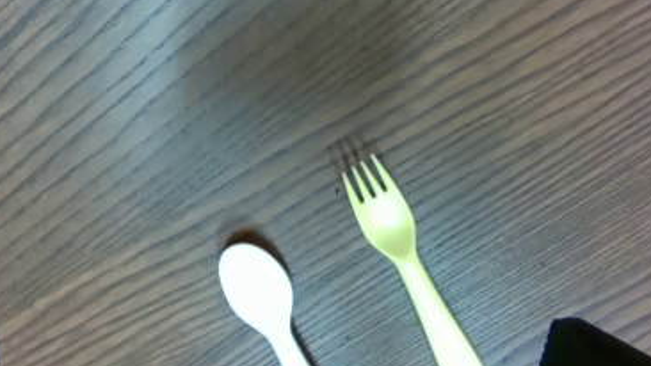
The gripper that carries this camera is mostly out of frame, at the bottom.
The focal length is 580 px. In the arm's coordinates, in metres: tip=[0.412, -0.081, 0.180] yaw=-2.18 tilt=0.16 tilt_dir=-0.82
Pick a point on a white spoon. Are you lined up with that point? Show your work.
White spoon: pixel (281, 338)
Spot straight below the gripper: (247, 107)
Offset right in the picture ~ 0.019 m
Offset up in the picture ~ -0.123 m
Picture right, in the arm's axes = (cos(yaw), sin(yaw)) = (cos(-2.18), sin(-2.18)) = (-0.572, -0.820)
Picture up, in the arm's axes = (-sin(yaw), cos(yaw)) = (0.820, -0.572)
Move = offset right * picture right + offset up * picture up = 0.019 * (-0.572, -0.820) + (-0.123) * (0.820, -0.572) = (-0.112, 0.055) m
Target = tip + move = (0.412, -0.081) + (-0.112, 0.055) = (0.300, -0.026) m
Length of the move = sqrt((-0.112)**2 + 0.055**2) = 0.125 m
Lined up (within 0.02 m)? 0.125 >= 0.02, so no
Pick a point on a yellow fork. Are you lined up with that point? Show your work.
Yellow fork: pixel (415, 267)
Spot straight below the gripper: (247, 107)
Offset right in the picture ~ 0.085 m
Offset up in the picture ~ -0.080 m
Picture right, in the arm's axes = (cos(yaw), sin(yaw)) = (cos(-2.18), sin(-2.18)) = (-0.572, -0.820)
Picture up, in the arm's axes = (-sin(yaw), cos(yaw)) = (0.820, -0.572)
Move = offset right * picture right + offset up * picture up = 0.085 * (-0.572, -0.820) + (-0.080) * (0.820, -0.572) = (-0.114, -0.024) m
Target = tip + move = (0.412, -0.081) + (-0.114, -0.024) = (0.298, -0.105) m
Length of the move = sqrt((-0.114)**2 + (-0.024)**2) = 0.116 m
Lined up (within 0.02 m)? 0.116 >= 0.02, so no
